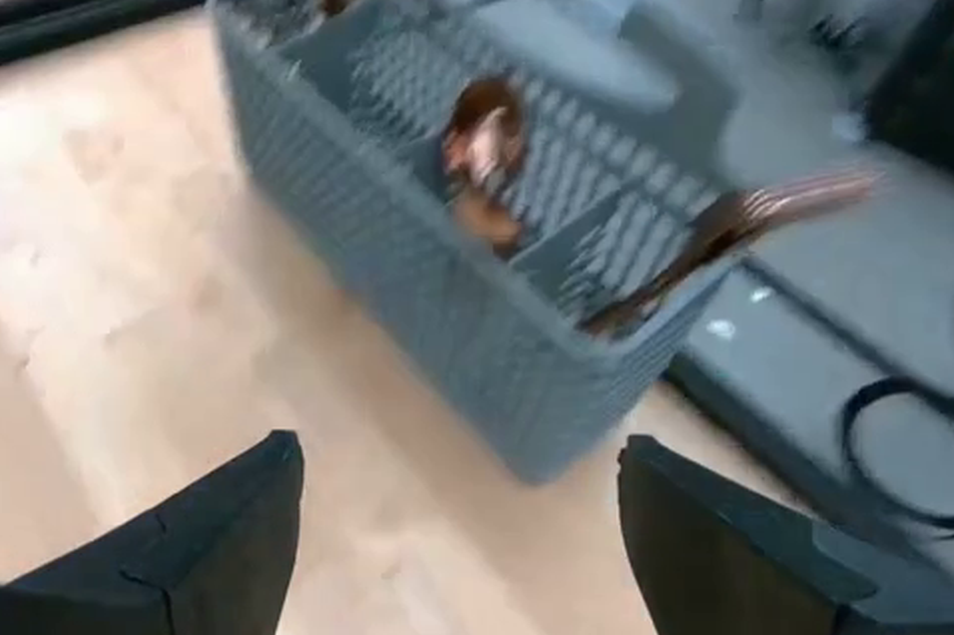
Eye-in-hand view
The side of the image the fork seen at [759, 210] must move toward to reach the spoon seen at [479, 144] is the left.
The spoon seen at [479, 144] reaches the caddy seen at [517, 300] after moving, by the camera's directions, 1.0 cm to the right, 8.3 cm down and 5.3 cm back.
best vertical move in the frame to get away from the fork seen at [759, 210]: down
